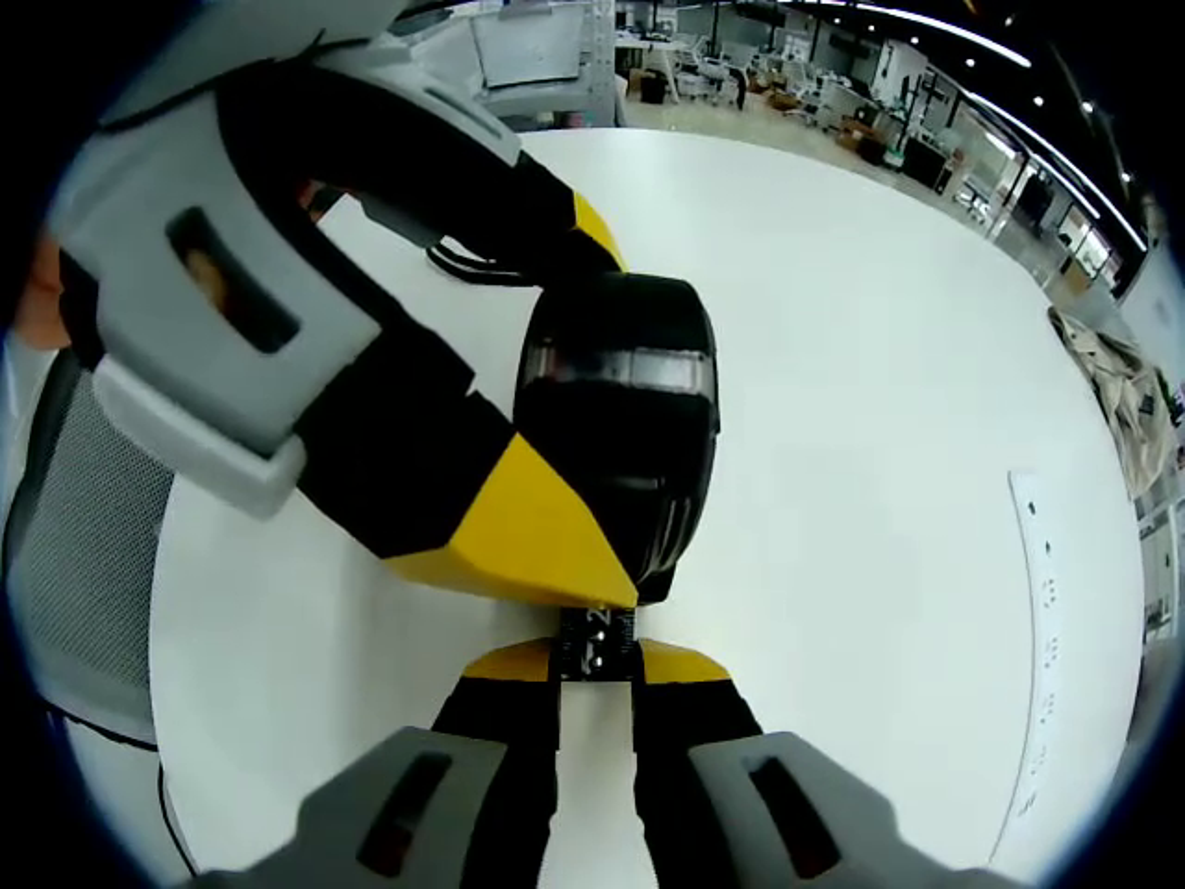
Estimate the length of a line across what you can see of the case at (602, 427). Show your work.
Actual size: about 3.9 cm
Edges: (516, 411), (714, 448)
Size in the image = sqrt((714 - 516)^2 + (448 - 411)^2) = 201 px
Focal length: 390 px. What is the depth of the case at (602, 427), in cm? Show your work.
Distance = focal length * actual size / size in the image = 390 * 3.9 / 201 = 7.6 cm
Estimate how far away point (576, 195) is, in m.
0.10
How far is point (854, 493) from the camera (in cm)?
14.8
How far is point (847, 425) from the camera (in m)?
0.16
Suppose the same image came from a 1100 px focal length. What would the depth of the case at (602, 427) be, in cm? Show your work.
Distance = focal length * actual size / size in the image = 1100 * 3.9 / 201 = 21.3 cm
